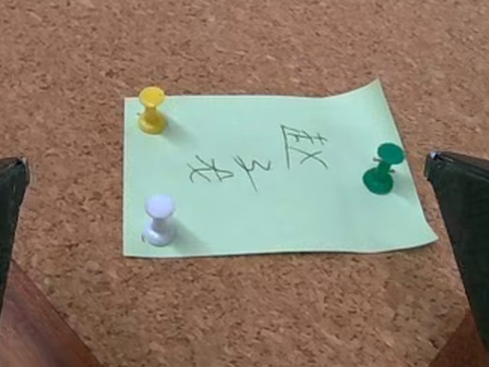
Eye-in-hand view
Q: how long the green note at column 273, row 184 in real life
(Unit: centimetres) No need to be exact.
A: 8 cm
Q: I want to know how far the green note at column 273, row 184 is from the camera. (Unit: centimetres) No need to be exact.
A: 15 cm
